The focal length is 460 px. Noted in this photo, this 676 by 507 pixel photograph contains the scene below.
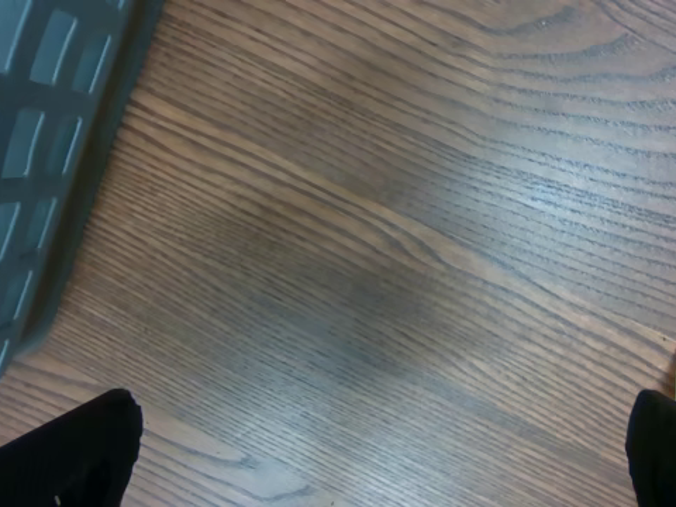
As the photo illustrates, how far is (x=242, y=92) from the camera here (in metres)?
0.238

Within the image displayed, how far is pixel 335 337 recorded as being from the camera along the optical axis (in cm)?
24.7

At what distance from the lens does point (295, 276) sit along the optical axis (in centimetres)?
24.7

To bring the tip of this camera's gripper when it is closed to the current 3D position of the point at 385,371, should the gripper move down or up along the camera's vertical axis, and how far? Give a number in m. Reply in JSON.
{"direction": "down", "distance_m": 0.030}

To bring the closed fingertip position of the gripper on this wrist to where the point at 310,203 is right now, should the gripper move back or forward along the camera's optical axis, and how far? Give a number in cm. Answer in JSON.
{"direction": "forward", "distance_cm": 14.5}

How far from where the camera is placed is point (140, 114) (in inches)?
9.78

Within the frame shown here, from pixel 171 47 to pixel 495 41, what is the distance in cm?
16.3

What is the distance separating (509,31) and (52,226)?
0.233 meters

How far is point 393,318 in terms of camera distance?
241mm

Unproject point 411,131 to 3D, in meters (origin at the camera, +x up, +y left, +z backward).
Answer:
(0.061, -0.037, -0.226)

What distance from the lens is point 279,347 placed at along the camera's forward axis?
0.832 feet

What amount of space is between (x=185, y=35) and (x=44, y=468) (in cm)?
22.2

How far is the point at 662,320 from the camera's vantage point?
21.7 centimetres

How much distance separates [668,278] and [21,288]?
1.017 feet

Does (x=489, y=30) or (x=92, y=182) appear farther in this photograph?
(x=92, y=182)

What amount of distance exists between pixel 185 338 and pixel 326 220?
104 millimetres

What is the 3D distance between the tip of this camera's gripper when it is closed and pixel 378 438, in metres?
0.172

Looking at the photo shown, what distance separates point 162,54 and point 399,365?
203 mm

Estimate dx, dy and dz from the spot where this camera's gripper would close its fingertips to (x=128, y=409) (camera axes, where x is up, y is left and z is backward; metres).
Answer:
(0.003, 0.049, 0.000)

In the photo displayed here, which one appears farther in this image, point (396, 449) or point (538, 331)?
point (396, 449)

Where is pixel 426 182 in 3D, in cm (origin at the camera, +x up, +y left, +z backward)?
(3.6, -4.5, -22.8)

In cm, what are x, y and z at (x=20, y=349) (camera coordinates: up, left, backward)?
(-5.3, 17.3, -26.5)

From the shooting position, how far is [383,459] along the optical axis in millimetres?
253

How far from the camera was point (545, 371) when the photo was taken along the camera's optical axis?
23.1cm
